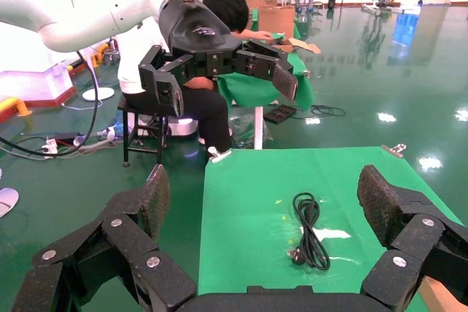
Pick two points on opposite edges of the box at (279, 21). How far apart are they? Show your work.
True span ≈ 38.5 cm
Opposite edges: (258, 21), (294, 21)
Span in the image = 294 - 258 = 36 px
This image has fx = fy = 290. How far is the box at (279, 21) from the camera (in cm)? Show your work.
Depth = focal length · true span / span in the image = 290 · 38.5 / 36 = 310.1 cm
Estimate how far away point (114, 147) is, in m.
1.94
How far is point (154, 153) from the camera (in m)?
1.82
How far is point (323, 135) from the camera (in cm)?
225.4
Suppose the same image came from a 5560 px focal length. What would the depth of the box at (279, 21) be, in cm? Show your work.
Depth = focal length · true span / span in the image = 5560 · 38.5 / 36 = 5946.1 cm
